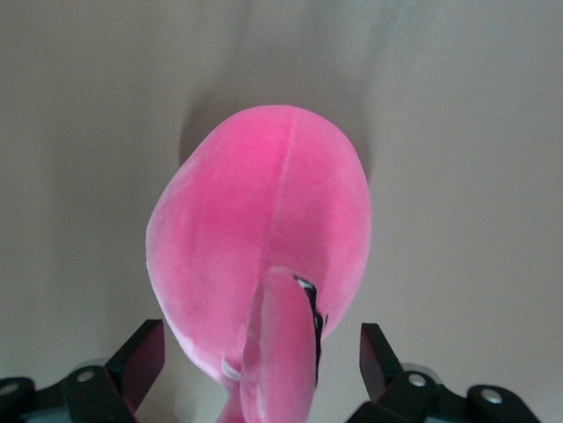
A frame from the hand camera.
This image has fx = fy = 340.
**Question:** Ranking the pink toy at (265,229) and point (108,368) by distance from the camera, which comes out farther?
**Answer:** Probably the pink toy at (265,229).

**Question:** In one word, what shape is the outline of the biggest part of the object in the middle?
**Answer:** Oval

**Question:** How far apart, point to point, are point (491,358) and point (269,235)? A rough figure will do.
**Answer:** Approximately 29 cm.

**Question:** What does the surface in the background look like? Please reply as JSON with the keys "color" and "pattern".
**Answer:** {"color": "light grey", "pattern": "plain"}

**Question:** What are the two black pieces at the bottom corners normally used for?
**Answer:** Gripping and holding objects

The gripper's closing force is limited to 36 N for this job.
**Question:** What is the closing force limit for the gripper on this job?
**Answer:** The gripper's closing force is limited to 36 N.

